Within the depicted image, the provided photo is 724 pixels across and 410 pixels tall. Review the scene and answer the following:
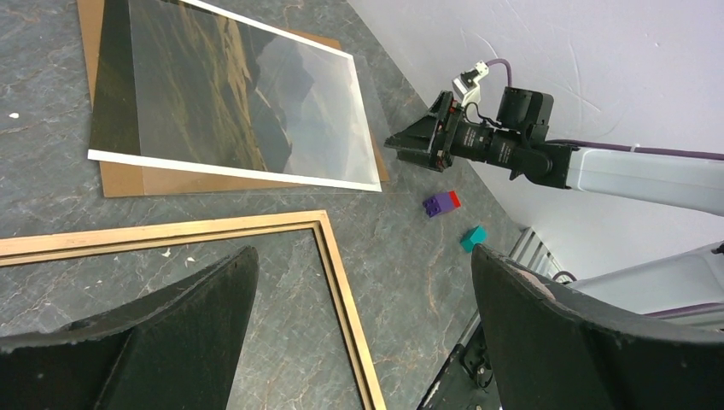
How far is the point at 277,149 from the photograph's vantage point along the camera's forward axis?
53.3cm

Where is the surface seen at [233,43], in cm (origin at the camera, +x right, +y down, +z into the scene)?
(-20.7, -25.0, 56.5)

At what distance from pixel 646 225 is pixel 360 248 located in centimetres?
56.2

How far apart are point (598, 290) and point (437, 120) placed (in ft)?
1.040

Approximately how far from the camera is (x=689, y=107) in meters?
0.579

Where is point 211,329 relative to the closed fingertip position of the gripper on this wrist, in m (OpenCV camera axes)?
(-0.042, 0.016, -0.047)

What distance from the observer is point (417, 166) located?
0.704 meters

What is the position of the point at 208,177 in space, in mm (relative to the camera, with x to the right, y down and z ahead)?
(-198, -36, 456)

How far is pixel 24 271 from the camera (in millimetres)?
328

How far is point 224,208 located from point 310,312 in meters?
0.168

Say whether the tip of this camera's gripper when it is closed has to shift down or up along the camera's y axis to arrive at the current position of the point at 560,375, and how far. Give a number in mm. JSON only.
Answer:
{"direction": "down", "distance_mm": 19}

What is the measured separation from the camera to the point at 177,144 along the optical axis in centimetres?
44.9

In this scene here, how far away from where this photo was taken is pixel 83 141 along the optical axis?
39.6cm

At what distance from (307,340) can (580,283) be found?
1.248 feet

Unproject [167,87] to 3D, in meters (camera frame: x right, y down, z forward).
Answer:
(-0.259, -0.153, 0.474)

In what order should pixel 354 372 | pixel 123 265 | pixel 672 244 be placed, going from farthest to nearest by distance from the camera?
1. pixel 672 244
2. pixel 354 372
3. pixel 123 265

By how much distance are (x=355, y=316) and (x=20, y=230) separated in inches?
14.04

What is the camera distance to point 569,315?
3.09 inches

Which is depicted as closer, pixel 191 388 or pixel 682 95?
pixel 191 388

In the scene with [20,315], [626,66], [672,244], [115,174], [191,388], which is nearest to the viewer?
[191,388]

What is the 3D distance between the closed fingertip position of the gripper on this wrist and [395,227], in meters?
0.459

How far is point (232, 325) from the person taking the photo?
0.119 meters

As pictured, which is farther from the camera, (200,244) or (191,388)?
(200,244)

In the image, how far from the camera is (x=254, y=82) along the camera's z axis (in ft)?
1.834

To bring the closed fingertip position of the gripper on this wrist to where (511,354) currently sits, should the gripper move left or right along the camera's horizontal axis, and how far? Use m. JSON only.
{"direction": "right", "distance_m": 0.044}

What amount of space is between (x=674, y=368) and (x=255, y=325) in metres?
0.423

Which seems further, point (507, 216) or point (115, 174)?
point (507, 216)
